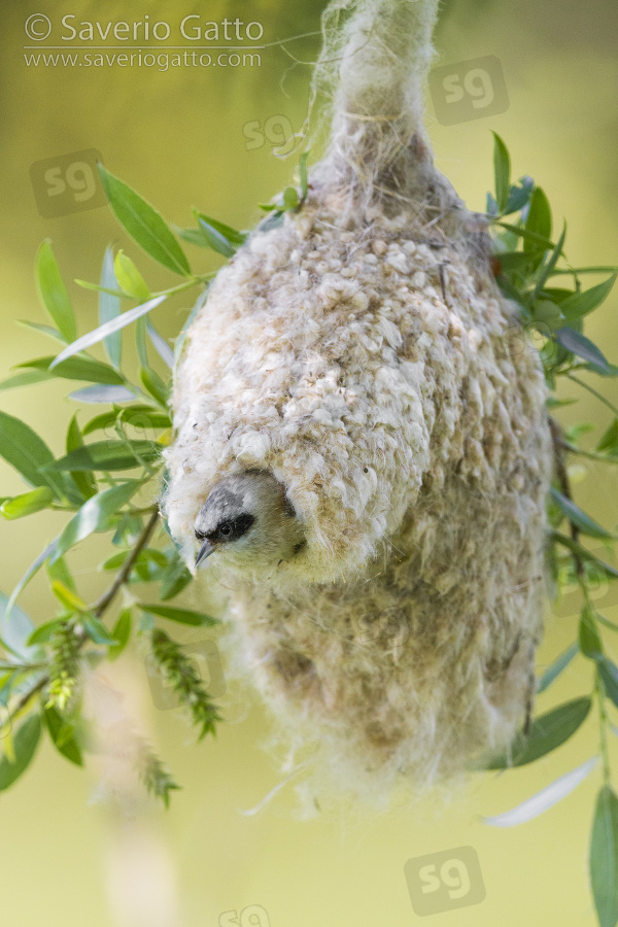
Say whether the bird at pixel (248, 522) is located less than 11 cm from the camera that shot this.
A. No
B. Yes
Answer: A
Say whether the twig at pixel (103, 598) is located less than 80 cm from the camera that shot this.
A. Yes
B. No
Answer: A
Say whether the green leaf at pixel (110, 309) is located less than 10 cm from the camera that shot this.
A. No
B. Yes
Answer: A
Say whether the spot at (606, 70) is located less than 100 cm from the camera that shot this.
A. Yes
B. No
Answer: A
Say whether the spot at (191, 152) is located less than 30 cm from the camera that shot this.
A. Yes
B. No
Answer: B
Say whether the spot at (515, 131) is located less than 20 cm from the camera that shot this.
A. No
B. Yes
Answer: A
